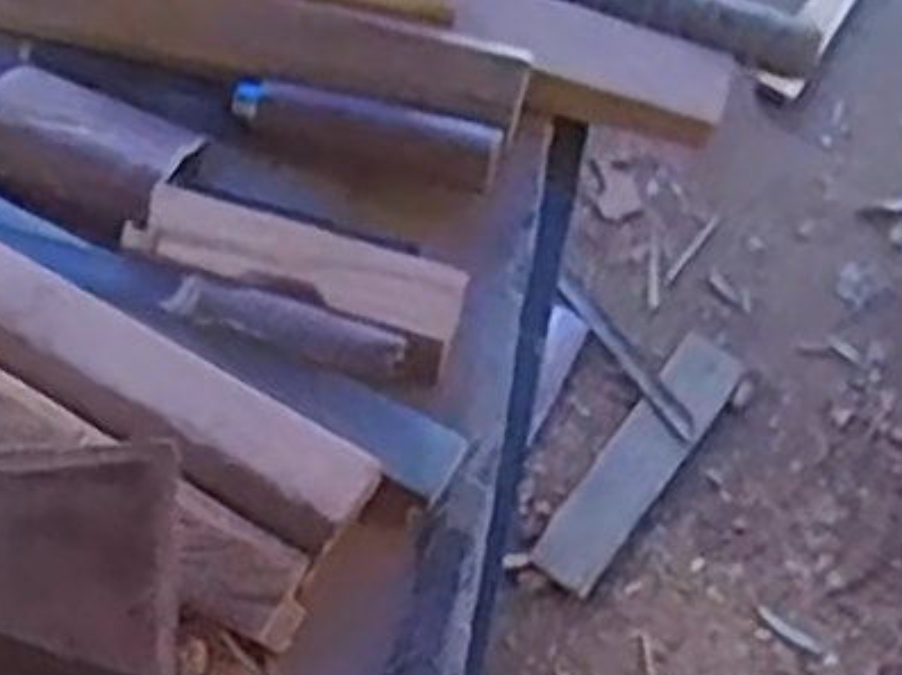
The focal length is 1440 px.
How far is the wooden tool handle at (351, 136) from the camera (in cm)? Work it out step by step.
Edges: (231, 104), (498, 159)
Real size ≈ 13.6 cm
Size in pixels = sqrt((498 - 231)^2 + (159 - 104)^2) = 273 px
Distance = focal length * real size / size in pixels = 1440 * 13.6 / 273 = 71.7 cm
